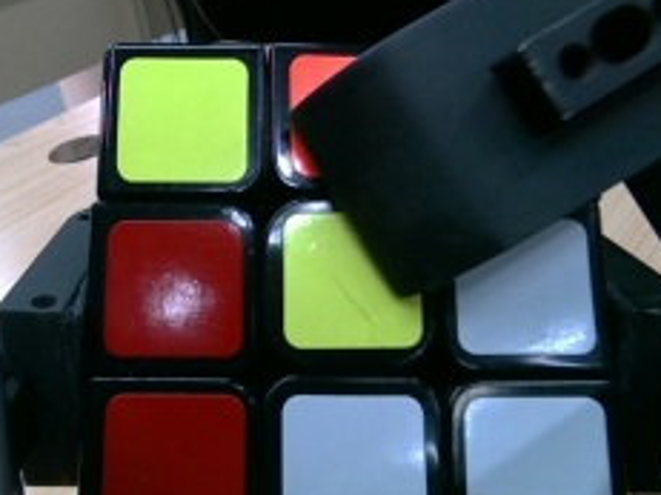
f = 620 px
Input: Where along the depth axis is the point at column 104, row 364, counting from the camera?
Output: Approx. 7.2 centimetres.
Input: Where along the depth axis is the point at column 196, row 32, counting from the camera?
Output: Approx. 148.8 centimetres.
Input: Where along the depth axis is the point at column 590, row 439, counting from the camera?
Output: Approx. 7.4 centimetres.
Input: Where along the depth axis is the point at column 193, row 427, counting from the camera?
Output: Approx. 7.1 centimetres.
Input: Where along the depth axis is the point at column 67, row 175, counting from the camera?
Output: Approx. 42.9 centimetres.
